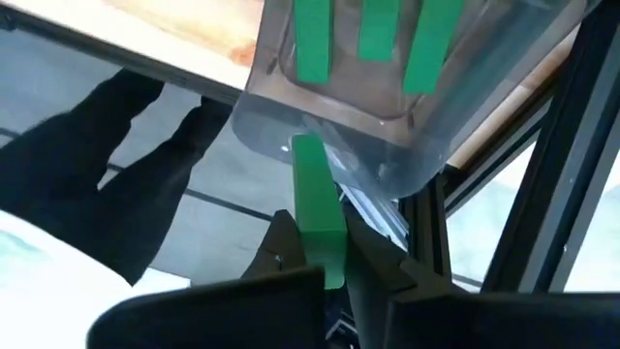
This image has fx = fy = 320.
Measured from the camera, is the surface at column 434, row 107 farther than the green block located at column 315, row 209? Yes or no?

yes

